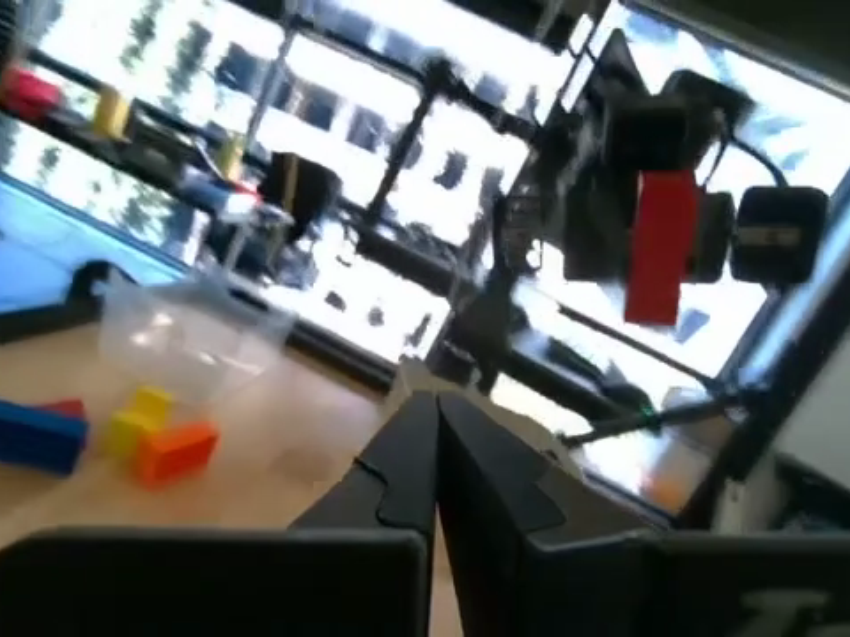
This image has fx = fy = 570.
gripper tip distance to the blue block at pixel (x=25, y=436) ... 351 millimeters
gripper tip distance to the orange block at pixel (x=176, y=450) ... 355 millimeters
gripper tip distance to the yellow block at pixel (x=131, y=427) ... 369 millimeters
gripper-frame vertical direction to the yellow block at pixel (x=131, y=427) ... down
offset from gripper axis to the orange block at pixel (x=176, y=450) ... left 157 millimeters, down 175 millimeters
